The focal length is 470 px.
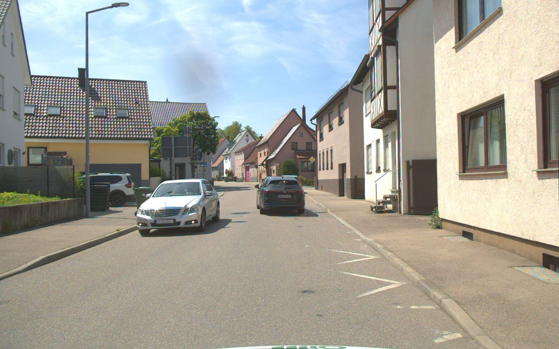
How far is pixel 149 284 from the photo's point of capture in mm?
6818

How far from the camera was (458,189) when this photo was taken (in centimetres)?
1092

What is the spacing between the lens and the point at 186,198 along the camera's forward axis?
13876 mm

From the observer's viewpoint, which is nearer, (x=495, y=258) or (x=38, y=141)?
(x=495, y=258)

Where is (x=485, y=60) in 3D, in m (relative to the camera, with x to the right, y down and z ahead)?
(3.92, -2.08, 9.17)

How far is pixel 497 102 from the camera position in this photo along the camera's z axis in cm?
894

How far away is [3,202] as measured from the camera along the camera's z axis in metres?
14.8

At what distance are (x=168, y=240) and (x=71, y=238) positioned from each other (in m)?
2.56

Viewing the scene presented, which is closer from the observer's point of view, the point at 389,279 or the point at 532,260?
the point at 389,279

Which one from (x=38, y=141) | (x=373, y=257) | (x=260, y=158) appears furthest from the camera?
(x=260, y=158)

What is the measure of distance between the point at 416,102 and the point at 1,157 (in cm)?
1844

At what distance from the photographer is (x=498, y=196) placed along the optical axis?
8746 millimetres

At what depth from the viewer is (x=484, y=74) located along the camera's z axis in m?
9.23

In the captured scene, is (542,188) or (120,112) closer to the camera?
(542,188)

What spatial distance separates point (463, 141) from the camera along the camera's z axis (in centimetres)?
1071

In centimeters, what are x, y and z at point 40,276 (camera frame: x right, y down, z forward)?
(-416, 171, 802)

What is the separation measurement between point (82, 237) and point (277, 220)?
6359mm

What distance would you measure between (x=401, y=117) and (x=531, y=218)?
9.69 m

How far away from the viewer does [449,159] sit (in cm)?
1154

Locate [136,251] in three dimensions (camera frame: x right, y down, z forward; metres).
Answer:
(-3.26, 1.68, 10.34)

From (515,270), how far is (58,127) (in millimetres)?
30985

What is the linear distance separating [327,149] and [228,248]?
2746 cm

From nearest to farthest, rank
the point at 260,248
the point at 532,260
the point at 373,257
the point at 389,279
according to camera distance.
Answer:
the point at 389,279
the point at 532,260
the point at 373,257
the point at 260,248
